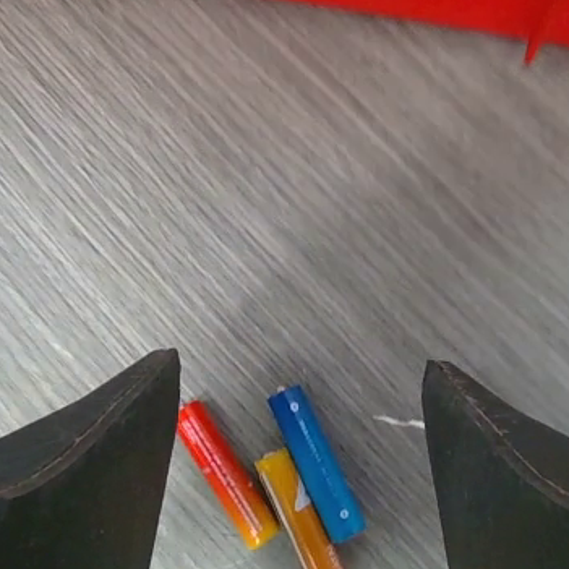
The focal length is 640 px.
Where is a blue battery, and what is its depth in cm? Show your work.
Location: (325, 480)
Edge pixels: (282, 391), (351, 536)
Apparent size = √((351 - 282)² + (536 - 391)²) = 161 px
Physical size ≈ 4.1 cm
Depth = focal length · physical size / apparent size = 640 · 4.1 / 161 = 16.3 cm
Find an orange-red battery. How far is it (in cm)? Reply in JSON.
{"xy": [278, 470], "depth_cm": 16.9}
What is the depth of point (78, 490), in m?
0.086
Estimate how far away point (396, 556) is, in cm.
17.1
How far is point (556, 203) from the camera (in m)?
0.178
